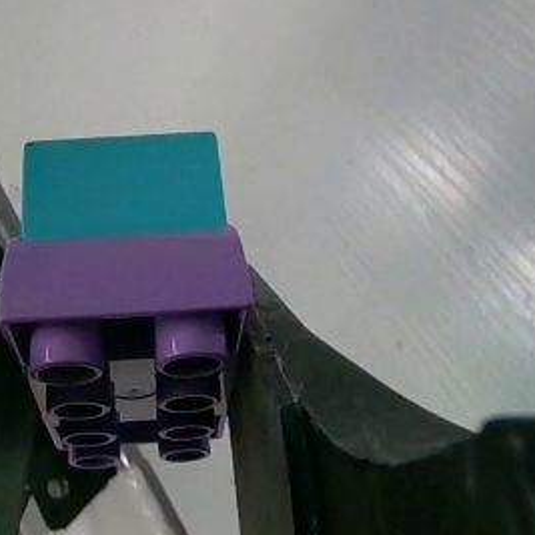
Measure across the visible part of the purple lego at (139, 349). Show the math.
True size ≈ 3.0 cm
Endpoints: (20, 355), (234, 345)
Apparent size = √((234 − 20)² + (355 − 345)²) = 214 px
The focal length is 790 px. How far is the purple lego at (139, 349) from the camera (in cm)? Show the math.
Depth = focal length × true size / apparent size = 790 × 3.0 / 214 = 11.1 cm
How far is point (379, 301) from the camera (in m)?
0.334
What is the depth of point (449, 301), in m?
0.311
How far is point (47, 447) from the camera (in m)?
0.469
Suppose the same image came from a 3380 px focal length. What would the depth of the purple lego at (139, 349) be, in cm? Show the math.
Depth = focal length × true size / apparent size = 3380 × 3.0 / 214 = 47.4 cm
